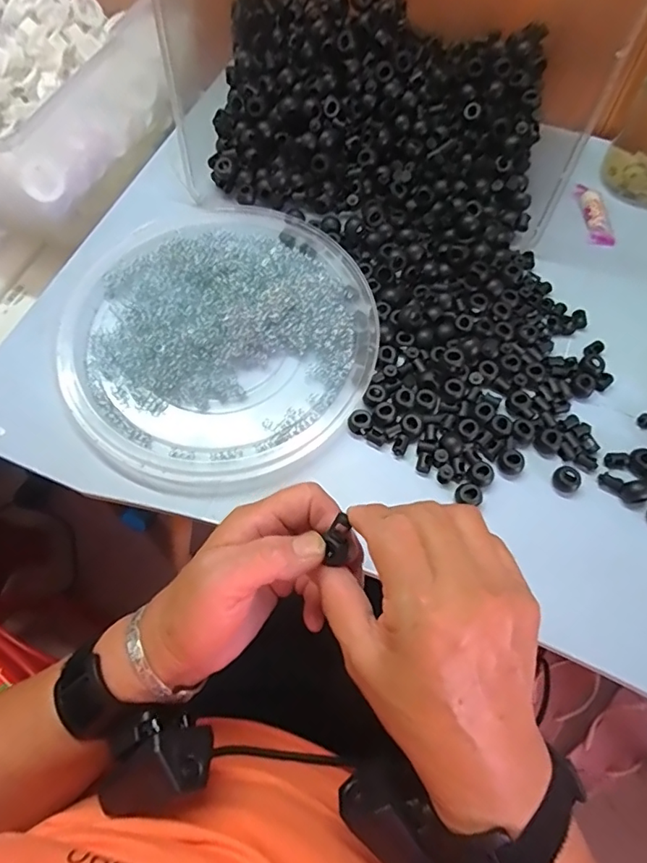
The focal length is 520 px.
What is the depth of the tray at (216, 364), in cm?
39.1
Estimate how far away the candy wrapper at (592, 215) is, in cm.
45.3
